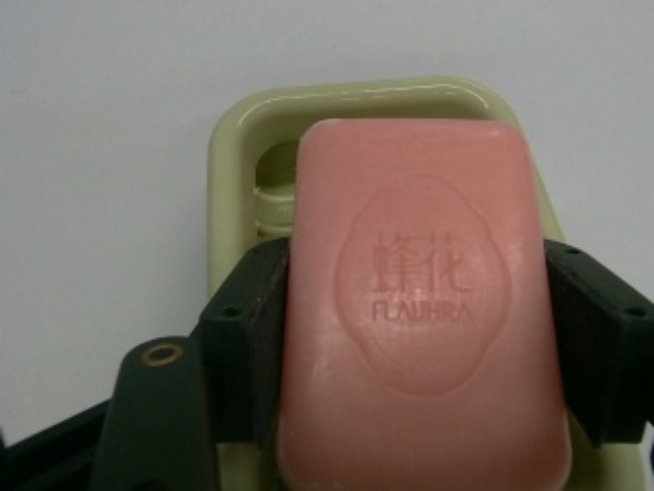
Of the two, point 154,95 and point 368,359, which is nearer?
point 368,359

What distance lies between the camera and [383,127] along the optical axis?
90mm

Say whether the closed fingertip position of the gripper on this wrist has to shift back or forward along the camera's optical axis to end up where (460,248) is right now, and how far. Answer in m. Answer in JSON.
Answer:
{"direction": "back", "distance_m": 0.032}

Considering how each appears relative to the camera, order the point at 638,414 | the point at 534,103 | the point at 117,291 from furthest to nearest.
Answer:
the point at 534,103, the point at 117,291, the point at 638,414

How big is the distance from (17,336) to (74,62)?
10.4 centimetres

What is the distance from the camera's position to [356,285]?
0.080 meters

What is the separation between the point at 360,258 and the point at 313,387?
0.024 metres

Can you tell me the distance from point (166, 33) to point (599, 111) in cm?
17.1

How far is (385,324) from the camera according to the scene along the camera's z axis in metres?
0.077

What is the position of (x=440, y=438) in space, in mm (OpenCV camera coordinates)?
(19, 32, 71)

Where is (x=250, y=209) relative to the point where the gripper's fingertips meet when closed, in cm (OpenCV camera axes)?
(-3.9, -1.7, 0.7)

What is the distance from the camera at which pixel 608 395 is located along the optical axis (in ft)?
0.221

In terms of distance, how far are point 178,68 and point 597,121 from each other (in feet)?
0.522

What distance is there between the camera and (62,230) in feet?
0.479

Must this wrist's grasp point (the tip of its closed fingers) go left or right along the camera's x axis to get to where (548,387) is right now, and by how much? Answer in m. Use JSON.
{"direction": "right", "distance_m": 0.020}

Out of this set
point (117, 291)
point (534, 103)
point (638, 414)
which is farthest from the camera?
point (534, 103)

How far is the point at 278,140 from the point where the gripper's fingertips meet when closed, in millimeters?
52

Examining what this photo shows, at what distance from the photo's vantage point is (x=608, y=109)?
0.160m

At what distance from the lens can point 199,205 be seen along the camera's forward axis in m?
0.148

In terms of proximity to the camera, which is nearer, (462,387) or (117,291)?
(462,387)

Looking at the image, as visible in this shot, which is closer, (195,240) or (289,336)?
(289,336)

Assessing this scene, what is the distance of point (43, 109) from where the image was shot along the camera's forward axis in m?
0.166

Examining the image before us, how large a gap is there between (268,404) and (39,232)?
0.358 feet

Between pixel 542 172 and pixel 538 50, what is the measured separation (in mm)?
59

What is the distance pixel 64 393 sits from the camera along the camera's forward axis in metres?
0.126

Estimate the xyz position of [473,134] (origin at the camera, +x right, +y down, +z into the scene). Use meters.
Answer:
(0.030, -0.023, 0.088)

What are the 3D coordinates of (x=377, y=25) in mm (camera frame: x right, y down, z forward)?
(21, -90, 180)
